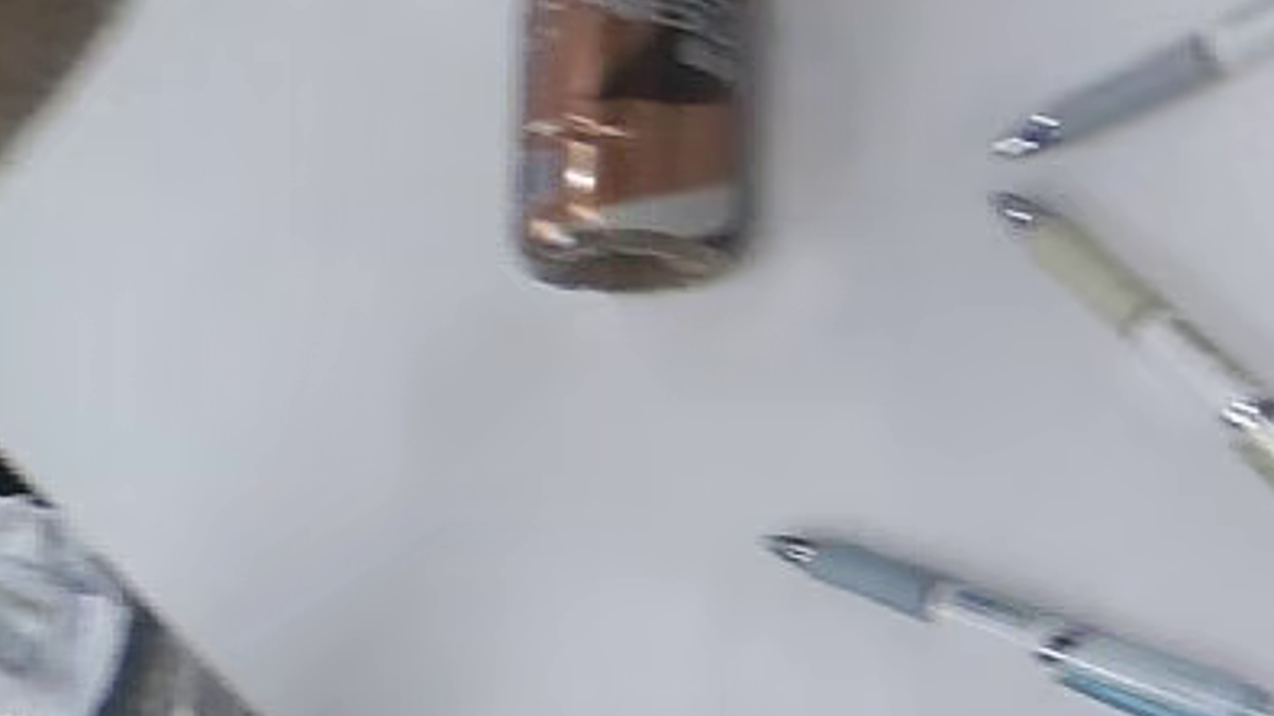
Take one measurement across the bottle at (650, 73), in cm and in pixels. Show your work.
Real span ~ 6.5 cm
Endpoints: (522, 71), (757, 75)
Span in pixels = sqrt((757 - 522)**2 + (75 - 71)**2) = 235 px
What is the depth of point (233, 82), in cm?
56.6
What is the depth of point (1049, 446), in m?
0.385
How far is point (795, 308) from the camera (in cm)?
42.9
